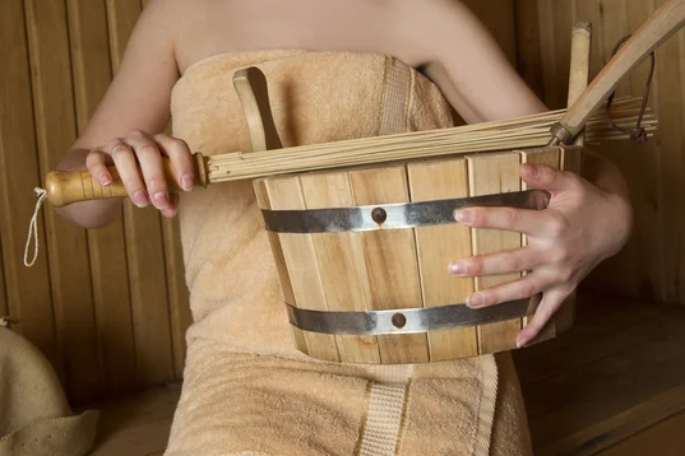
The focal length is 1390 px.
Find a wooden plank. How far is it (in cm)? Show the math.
Location: (494, 238)
Edges: (494, 154), (496, 350)
Size in pixels = √((496 - 494)² + (350 - 154)²) = 196 px
Real size ≈ 20.3 cm
Distance from the camera = focal length · real size / size in pixels = 1390 · 20.3 / 196 = 144.0 cm
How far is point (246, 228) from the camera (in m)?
1.77
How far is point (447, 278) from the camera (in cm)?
145.4
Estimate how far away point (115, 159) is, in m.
1.47
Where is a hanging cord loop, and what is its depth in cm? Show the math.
Location: (638, 129)
Edges: (630, 35), (633, 139)
Size in pixels = √((633 - 630)² + (139 - 35)²) = 104 px
Real size ≈ 11.9 cm
Distance from the camera = focal length · real size / size in pixels = 1390 · 11.9 / 104 = 159.0 cm
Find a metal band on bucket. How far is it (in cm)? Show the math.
Location: (392, 213)
Edges: (267, 226), (547, 198)
Size in pixels = √((547 - 267)² + (226 - 198)²) = 281 px
Real size ≈ 29.2 cm
Distance from the camera = focal length · real size / size in pixels = 1390 · 29.2 / 281 = 144.4 cm
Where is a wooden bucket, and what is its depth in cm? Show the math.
Location: (394, 261)
Edges: (277, 266), (522, 243)
Size in pixels = √((522 - 277)² + (266 - 243)²) = 246 px
Real size ≈ 26.0 cm
Distance from the camera = focal length · real size / size in pixels = 1390 · 26.0 / 246 = 146.9 cm
